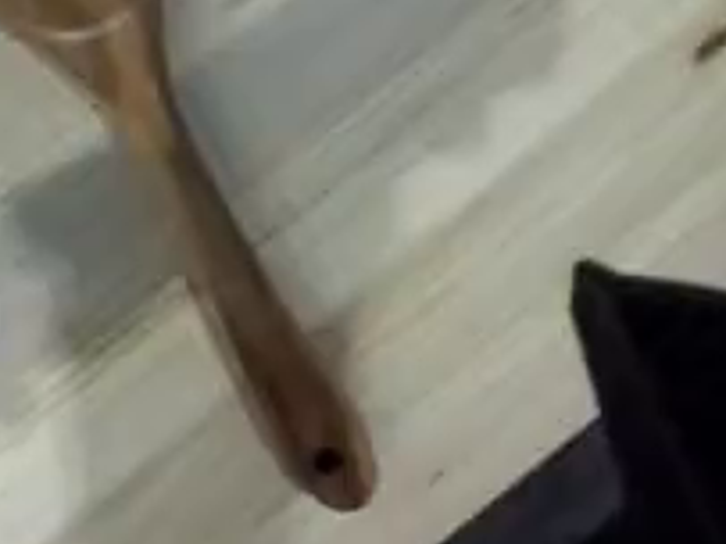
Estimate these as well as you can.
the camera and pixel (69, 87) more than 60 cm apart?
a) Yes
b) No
b) No
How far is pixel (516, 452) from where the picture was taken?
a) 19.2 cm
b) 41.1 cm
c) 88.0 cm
b) 41.1 cm
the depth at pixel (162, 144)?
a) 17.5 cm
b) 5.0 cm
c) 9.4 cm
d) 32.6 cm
d) 32.6 cm
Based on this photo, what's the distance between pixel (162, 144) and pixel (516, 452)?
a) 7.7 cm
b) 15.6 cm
b) 15.6 cm
